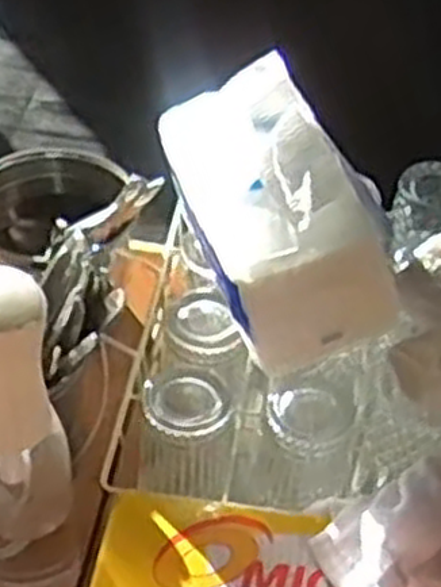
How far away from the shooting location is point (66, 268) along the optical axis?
2.355 ft

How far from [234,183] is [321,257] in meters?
0.092

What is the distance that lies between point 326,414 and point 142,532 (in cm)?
14.8

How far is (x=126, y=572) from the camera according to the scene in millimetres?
587

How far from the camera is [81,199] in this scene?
87.2cm

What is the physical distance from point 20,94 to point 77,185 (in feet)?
1.951

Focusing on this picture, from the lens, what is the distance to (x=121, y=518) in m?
0.623

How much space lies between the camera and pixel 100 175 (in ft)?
2.824

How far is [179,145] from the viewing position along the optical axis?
0.722 m

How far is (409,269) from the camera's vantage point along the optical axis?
68.5 cm

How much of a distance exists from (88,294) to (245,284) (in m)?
0.140

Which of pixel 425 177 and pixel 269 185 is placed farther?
pixel 425 177

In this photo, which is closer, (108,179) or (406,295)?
(406,295)

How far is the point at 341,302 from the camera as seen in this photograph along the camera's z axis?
627mm

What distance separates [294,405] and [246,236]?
0.123 metres

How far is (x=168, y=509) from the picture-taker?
2.079 feet

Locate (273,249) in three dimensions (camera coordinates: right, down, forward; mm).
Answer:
(33, -26, 598)

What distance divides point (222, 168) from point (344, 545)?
0.861 ft

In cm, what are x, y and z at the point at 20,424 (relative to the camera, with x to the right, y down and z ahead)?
(-11.6, 7.6, 57.0)

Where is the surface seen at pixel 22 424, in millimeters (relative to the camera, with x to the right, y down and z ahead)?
(-116, 76, 571)

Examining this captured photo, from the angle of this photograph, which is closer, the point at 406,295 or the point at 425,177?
the point at 406,295
